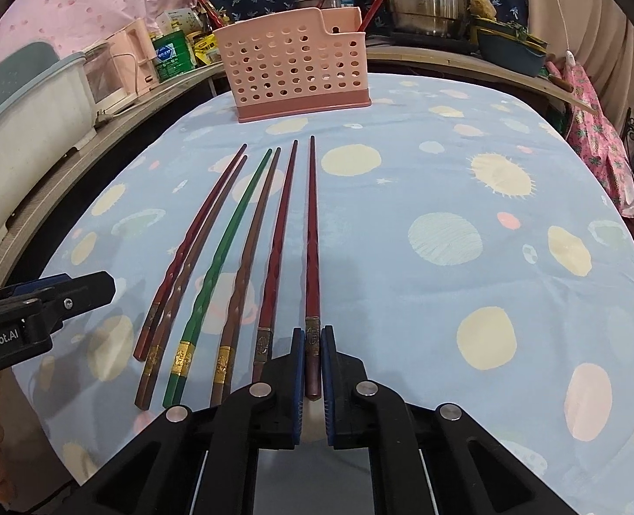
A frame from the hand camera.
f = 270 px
Any idea how far the pink holder seen at [295, 78] is from the tablecloth seen at [465, 283]? Use inches. A rough figure will do. Write numbers in words.
=> Twelve inches
Which of the pink holder seen at [295, 78] and the tablecloth seen at [465, 283] is the camera farther from?
=> The pink holder
In this image, is the point at [200, 361] over 3.2 inches away from the camera?
=> Yes
